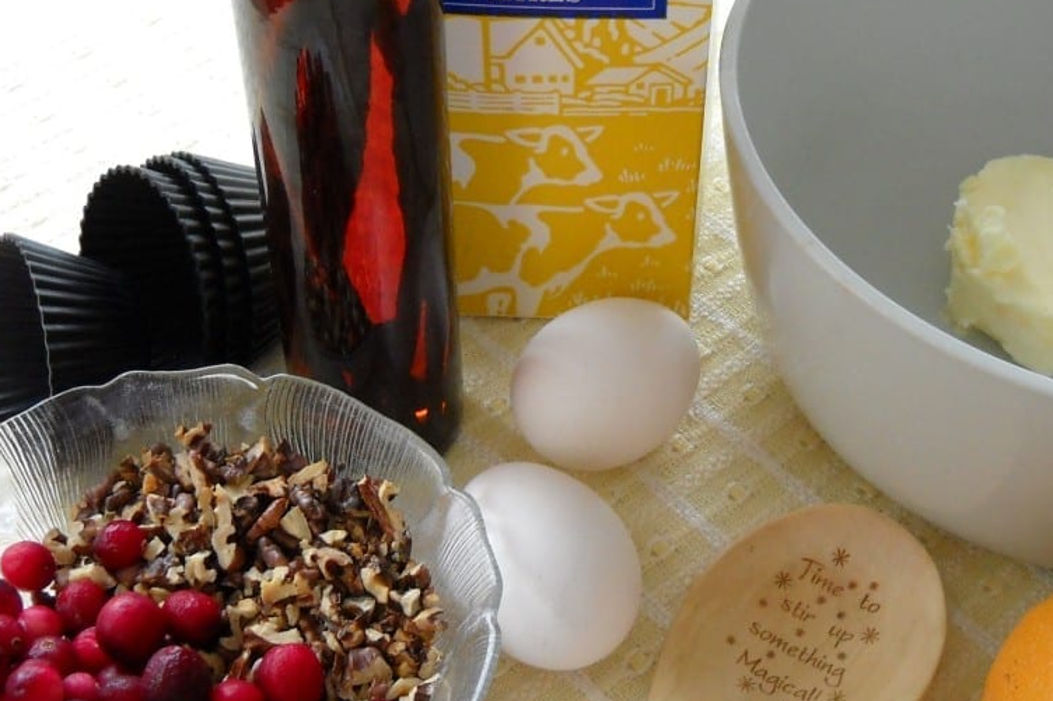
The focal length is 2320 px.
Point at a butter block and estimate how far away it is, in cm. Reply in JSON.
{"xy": [1052, 260], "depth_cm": 66.2}
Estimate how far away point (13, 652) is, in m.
0.553
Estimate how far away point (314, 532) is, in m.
0.586
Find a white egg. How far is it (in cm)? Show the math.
Location: (558, 565)
Edges: (518, 463), (594, 663)
Size in the image = sqrt((594 - 518)**2 + (663 - 463)**2) = 214 px
True size ~ 5.4 cm
Depth = focal length * true size / size in the image = 2320 * 5.4 / 214 = 58.5 cm
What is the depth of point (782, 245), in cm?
58.6
